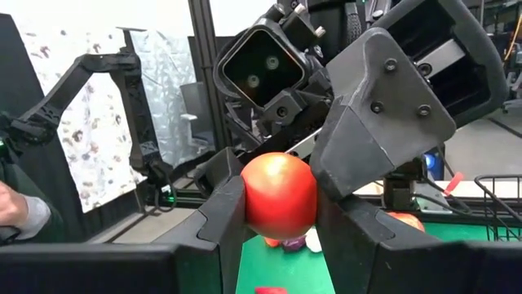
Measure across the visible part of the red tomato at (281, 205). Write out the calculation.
Physical size ≈ 3.3 cm
Edges: (275, 152), (286, 243)
Size in the image = √((286 - 275)² + (243 - 152)²) = 92 px
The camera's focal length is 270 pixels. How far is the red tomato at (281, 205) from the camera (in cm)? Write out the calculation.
Depth = focal length · physical size / size in the image = 270 · 3.3 / 92 = 9.7 cm
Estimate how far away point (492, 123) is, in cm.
342.6
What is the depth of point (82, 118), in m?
2.09
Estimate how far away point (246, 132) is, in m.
0.58
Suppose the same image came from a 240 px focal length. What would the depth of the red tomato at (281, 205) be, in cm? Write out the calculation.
Depth = focal length · physical size / size in the image = 240 · 3.3 / 92 = 8.6 cm
